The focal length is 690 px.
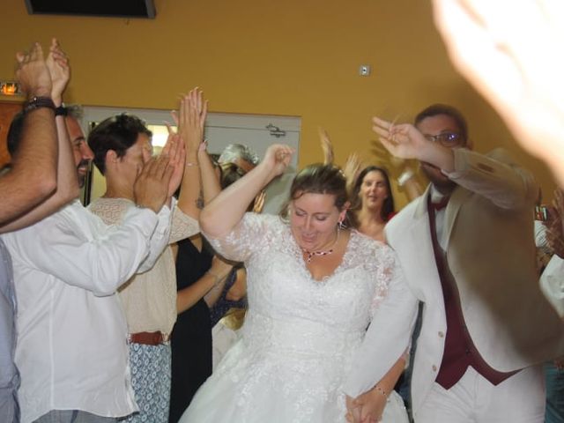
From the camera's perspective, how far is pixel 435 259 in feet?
8.43

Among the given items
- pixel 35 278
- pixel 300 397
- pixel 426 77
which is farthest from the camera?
pixel 426 77

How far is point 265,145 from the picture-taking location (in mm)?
5742

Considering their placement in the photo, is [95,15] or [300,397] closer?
[300,397]

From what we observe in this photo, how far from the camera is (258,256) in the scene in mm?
2611

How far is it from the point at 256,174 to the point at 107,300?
0.76 metres

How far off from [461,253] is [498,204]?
1.08 ft

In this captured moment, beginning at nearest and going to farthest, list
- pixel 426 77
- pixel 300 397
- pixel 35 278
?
pixel 35 278, pixel 300 397, pixel 426 77

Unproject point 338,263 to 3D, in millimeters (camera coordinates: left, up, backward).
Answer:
(-218, -198, -2631)

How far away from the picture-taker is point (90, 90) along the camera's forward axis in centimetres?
574

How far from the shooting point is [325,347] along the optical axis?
98.7 inches

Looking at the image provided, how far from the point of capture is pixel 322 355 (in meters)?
2.50

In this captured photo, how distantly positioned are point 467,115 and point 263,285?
0.95 meters

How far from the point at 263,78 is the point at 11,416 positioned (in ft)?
14.1

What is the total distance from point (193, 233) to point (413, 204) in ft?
2.92

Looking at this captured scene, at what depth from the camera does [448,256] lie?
2572mm

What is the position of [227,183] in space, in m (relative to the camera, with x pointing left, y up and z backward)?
(0.27, 0.14, -3.42)

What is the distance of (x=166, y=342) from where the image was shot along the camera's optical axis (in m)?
2.53

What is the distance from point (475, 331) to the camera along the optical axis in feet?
8.09

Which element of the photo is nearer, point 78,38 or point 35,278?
point 35,278

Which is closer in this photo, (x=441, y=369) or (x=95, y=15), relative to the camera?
(x=441, y=369)

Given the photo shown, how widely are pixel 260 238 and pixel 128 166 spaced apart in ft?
1.85

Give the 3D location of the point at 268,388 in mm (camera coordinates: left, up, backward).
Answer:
(49, -631, -2445)
